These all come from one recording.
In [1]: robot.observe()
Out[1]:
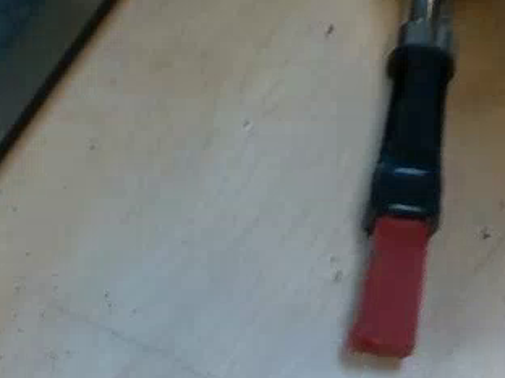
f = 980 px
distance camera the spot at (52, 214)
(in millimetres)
368 millimeters or so.

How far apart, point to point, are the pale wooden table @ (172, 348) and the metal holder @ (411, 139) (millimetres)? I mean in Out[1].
Straight line: 112 millimeters.

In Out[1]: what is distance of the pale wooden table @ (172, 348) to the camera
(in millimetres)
345 millimeters, roughly.

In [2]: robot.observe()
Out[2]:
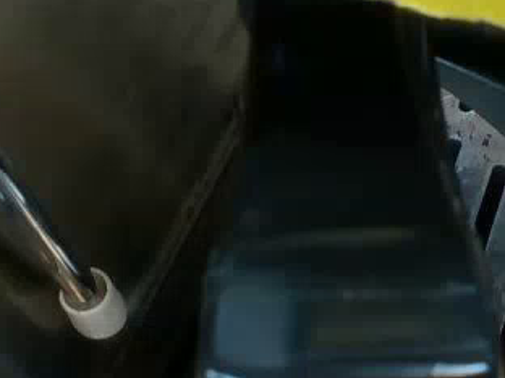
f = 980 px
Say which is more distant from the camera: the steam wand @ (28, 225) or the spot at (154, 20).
The spot at (154, 20) is further away.

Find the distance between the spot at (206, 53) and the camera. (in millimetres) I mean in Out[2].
Roughly 271 millimeters from the viewpoint.

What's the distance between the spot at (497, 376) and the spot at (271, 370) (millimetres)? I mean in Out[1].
About 80 millimeters.

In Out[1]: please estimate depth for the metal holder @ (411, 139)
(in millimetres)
It's about 347 millimeters away.

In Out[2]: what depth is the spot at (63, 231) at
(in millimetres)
It's roughly 216 millimeters from the lens.

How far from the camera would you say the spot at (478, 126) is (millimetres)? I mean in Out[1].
Around 378 millimeters.

